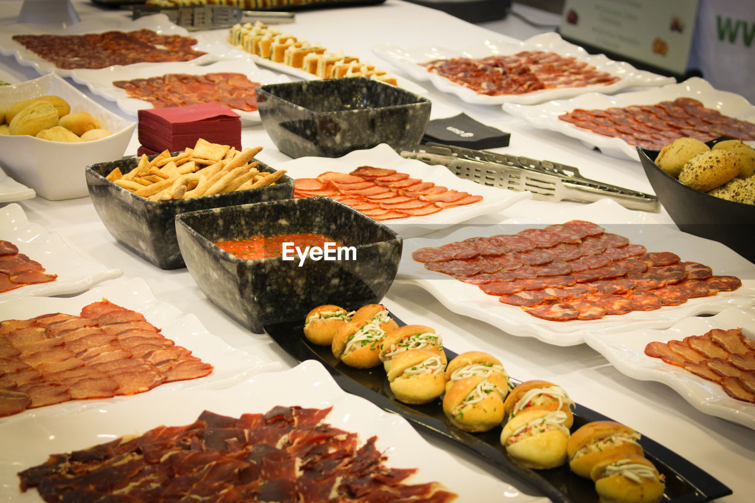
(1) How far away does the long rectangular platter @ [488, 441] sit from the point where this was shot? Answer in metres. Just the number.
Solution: 0.924
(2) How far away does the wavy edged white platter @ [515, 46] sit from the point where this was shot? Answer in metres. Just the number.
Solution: 2.064
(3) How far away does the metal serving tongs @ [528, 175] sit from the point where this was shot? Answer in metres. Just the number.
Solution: 1.350
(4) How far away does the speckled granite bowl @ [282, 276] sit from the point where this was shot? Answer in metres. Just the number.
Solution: 1.027
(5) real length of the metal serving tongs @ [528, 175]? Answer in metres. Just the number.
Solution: 0.317
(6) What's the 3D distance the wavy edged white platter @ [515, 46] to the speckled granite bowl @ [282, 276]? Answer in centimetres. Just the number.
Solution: 116.2
